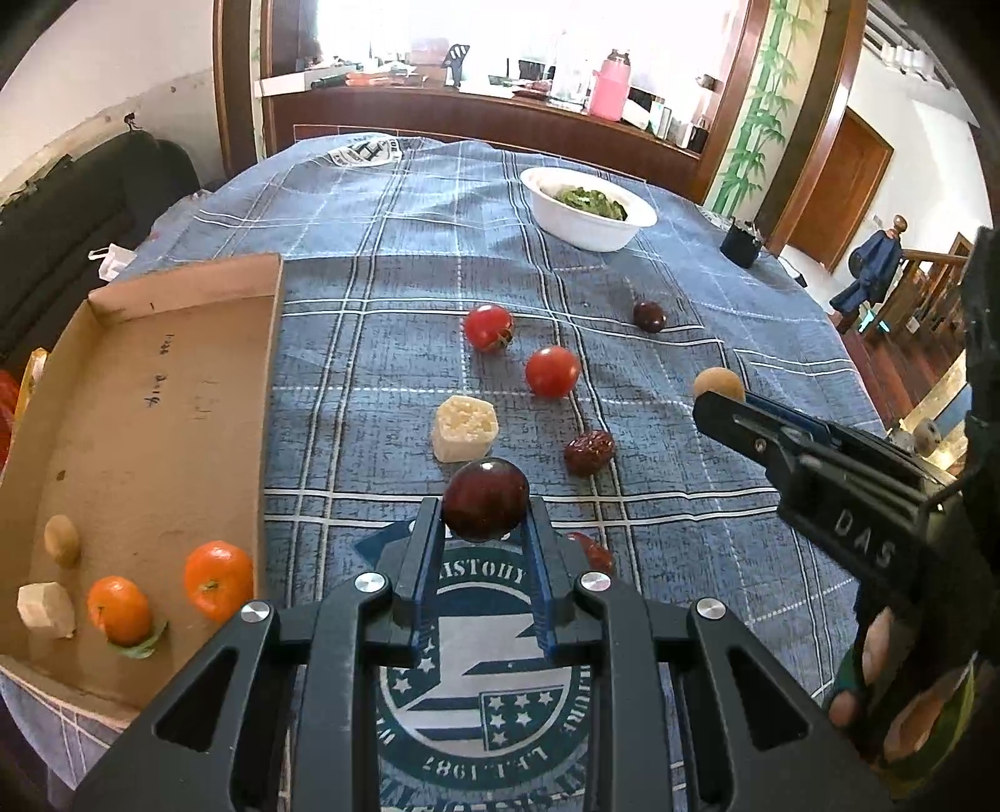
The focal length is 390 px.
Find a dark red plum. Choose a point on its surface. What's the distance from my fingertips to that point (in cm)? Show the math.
Where the fingertips would meet: pixel (480, 509), depth ≈ 13.1 cm
Dark red plum: pixel (486, 498), depth ≈ 10.9 cm
Ahead = object depth - fingertip depth = 10.9 - 13.1 = -2.2 cm
Right of the fingertips ≈ 0.2 cm
Down from the fingertips ≈ -0.9 cm
Total distance = sqrt(ahead^2 + right^2 + down^2) = sqrt((-2.2)^2 + 0.2^2 + (-0.9)^2) = 2.4 cm
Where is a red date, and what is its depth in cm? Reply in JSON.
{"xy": [589, 453], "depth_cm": 19.9}
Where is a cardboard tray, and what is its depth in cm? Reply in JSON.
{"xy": [156, 400], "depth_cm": 18.7}
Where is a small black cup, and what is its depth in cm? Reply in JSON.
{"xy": [740, 245], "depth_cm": 42.9}
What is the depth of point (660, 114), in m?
0.57
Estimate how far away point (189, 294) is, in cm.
23.6
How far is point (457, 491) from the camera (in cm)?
11.2
